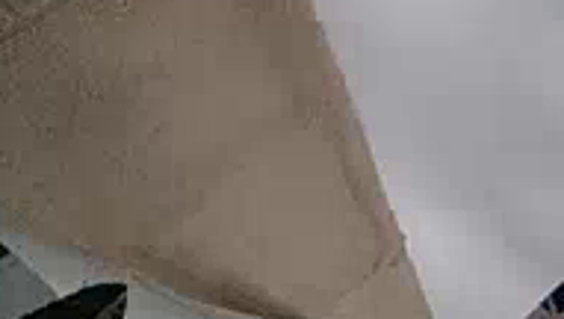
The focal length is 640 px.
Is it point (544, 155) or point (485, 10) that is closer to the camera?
point (485, 10)

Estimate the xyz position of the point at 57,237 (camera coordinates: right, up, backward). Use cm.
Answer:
(-10.4, -3.7, -32.2)

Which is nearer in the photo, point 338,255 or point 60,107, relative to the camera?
point 60,107

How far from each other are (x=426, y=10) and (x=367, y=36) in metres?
0.048

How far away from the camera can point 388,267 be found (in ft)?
1.798

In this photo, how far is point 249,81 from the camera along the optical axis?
12.95 inches

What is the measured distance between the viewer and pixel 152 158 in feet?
1.049

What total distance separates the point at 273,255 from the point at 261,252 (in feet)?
0.041

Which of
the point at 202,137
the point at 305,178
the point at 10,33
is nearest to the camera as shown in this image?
the point at 10,33

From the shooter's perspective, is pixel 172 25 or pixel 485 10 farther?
pixel 485 10

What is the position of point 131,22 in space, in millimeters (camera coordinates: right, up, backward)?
(-60, 56, -270)

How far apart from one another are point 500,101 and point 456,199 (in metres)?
0.106

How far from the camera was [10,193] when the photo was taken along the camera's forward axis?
29.0cm

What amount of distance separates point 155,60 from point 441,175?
1.023 feet

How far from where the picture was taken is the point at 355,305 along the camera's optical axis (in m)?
0.554

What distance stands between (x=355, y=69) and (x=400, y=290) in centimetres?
28.2

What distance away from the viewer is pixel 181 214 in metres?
0.355

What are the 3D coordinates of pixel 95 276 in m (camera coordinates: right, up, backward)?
(-0.096, -0.061, -0.358)

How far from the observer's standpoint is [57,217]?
1.026ft

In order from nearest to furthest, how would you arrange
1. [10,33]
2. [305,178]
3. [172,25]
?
[10,33] < [172,25] < [305,178]

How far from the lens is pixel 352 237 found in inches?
19.03

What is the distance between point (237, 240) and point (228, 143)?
0.257 feet

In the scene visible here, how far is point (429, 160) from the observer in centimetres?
49.9
